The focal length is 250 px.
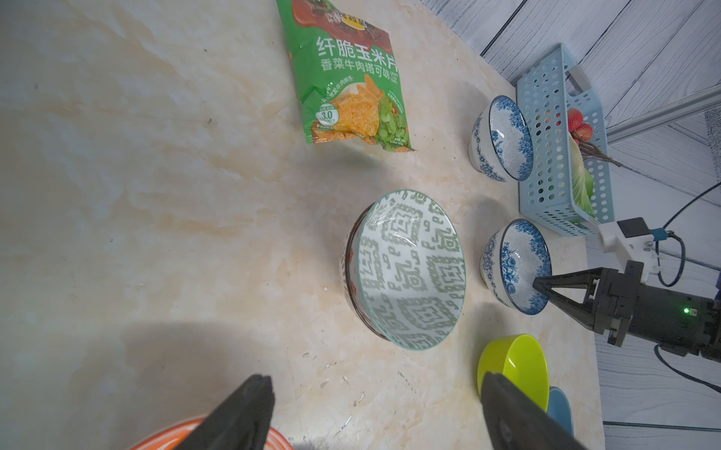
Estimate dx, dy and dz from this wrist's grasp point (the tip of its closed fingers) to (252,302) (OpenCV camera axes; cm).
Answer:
(-8.9, 0.0, 10.1)

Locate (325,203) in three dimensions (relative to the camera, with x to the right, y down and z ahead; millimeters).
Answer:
(-40, -27, 242)

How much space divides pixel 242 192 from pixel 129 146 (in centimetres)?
7.2

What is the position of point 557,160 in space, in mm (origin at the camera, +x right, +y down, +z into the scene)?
(313, -114, 413)

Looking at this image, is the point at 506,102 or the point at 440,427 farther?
the point at 506,102

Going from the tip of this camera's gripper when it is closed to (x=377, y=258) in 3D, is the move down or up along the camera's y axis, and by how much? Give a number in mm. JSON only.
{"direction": "up", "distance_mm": 29}

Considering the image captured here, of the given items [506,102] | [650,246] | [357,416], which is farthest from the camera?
[506,102]

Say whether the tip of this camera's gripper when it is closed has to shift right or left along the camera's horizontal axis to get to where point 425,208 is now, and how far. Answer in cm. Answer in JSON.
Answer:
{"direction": "right", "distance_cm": 5.2}

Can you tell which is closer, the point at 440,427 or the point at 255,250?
the point at 255,250

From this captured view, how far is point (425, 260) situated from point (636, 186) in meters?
0.663

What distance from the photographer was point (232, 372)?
184mm

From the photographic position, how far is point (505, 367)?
0.940ft

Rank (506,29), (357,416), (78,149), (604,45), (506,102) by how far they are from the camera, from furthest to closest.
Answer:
(604,45)
(506,29)
(506,102)
(357,416)
(78,149)

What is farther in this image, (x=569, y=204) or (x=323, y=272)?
(x=569, y=204)

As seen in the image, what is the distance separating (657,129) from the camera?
565 mm

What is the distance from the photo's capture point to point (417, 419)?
0.271 m

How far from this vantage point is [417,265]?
9.75 inches

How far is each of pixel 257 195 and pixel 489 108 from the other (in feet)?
1.018

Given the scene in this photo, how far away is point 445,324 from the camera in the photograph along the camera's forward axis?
0.210 metres

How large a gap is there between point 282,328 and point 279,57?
0.228m

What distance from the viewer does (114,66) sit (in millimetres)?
168

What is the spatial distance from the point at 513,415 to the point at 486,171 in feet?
1.123

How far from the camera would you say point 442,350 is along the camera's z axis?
0.997 ft

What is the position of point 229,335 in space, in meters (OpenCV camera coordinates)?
(-0.101, 0.070, 0.185)

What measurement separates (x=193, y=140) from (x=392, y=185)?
19.1cm

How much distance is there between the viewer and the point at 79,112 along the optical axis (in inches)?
6.15

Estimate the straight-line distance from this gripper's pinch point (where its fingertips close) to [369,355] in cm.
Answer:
16.5
